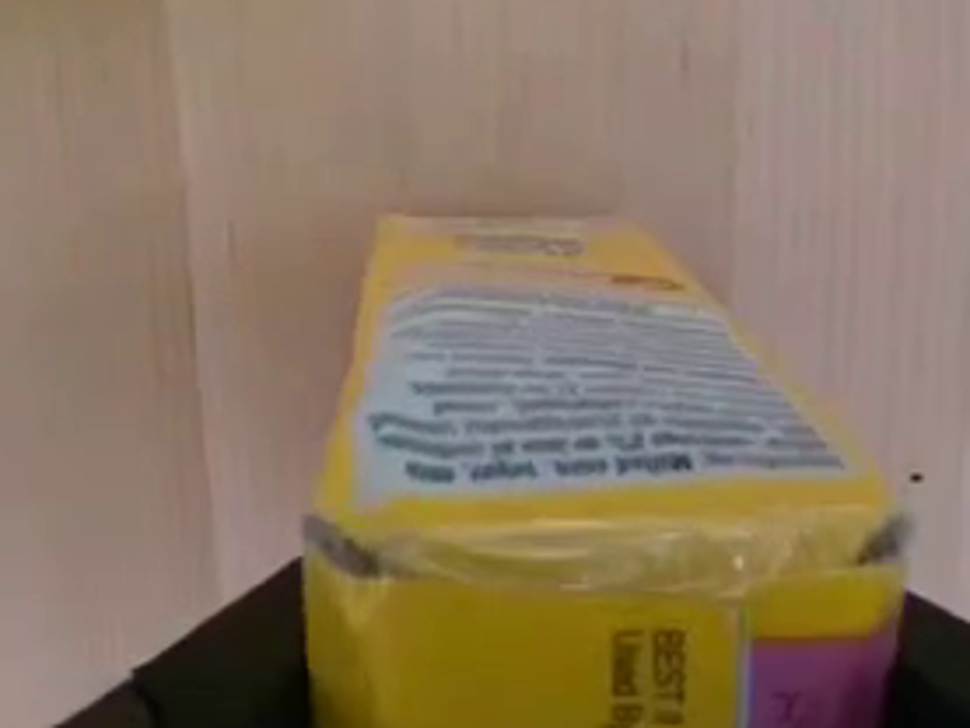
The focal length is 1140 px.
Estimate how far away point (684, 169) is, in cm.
19.6
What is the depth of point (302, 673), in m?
0.08
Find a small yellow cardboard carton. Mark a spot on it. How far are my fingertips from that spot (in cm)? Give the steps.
Where the fingertips would meet: pixel (580, 589), depth ≈ 10.9 cm
Small yellow cardboard carton: pixel (579, 596), depth ≈ 7.2 cm
Forward = object depth − fingertip depth = 7.2 − 10.9 = -3.7 cm
Right of the fingertips ≈ -0.4 cm
Down from the fingertips ≈ -0.6 cm
Distance = √(forward² + right² + down²) = √((-3.7)² + (-0.4)² + (-0.6)²) = 3.8 cm
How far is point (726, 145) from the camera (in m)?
0.20
